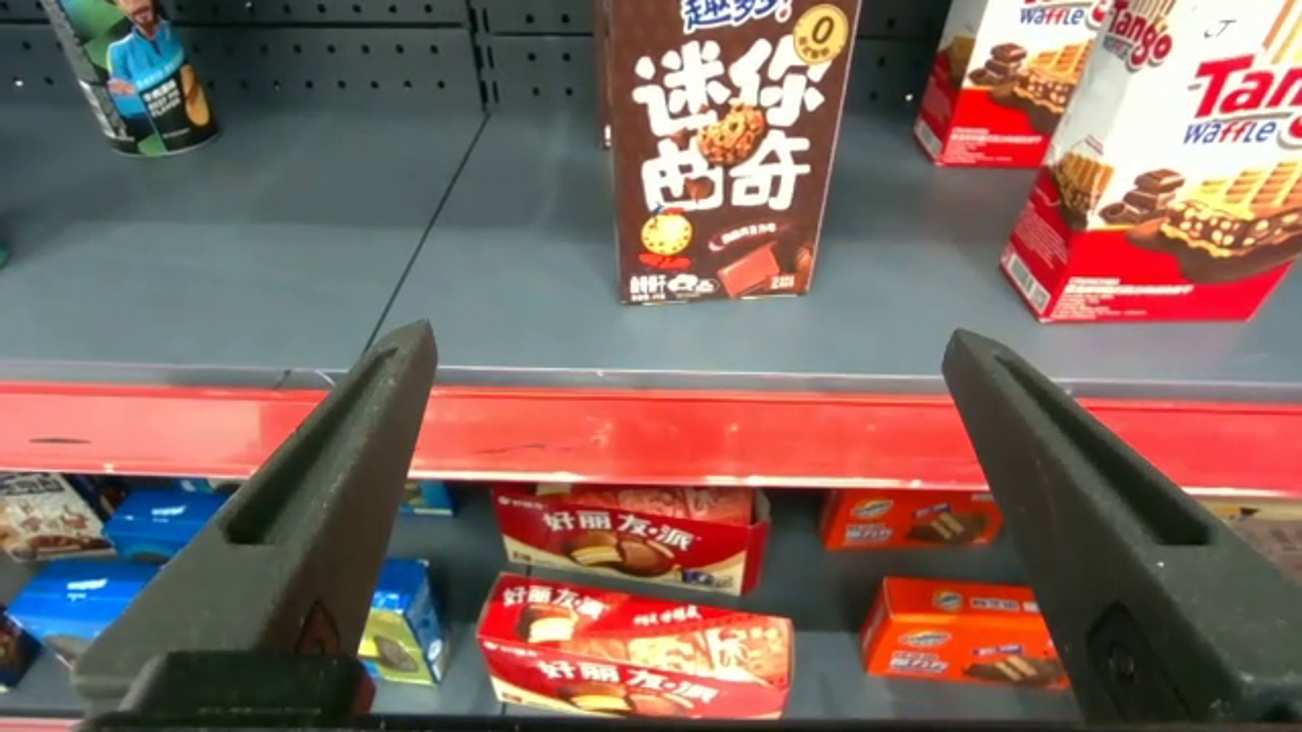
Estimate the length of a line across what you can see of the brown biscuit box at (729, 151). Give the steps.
True size ≈ 8.8 cm
Endpoints: (613, 151), (833, 151)
Size in the image = 833 − 613 = 220 px
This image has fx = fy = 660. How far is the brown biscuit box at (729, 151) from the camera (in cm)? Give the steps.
Depth = focal length × true size / size in the image = 660 × 8.8 / 220 = 26.4 cm
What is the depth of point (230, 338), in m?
0.288
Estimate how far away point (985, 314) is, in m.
0.301
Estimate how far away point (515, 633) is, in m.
0.496
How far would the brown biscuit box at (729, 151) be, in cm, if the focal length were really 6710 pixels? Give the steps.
Depth = focal length × true size / size in the image = 6710 × 8.8 / 220 = 268.4 cm
